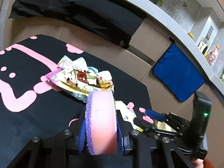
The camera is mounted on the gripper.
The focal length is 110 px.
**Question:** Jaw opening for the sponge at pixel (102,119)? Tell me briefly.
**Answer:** About 2.7 cm.

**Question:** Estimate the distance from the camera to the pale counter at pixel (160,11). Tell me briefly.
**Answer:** Looks like 28.7 cm.

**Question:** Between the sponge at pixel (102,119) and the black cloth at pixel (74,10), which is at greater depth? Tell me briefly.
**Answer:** Looks like the black cloth.

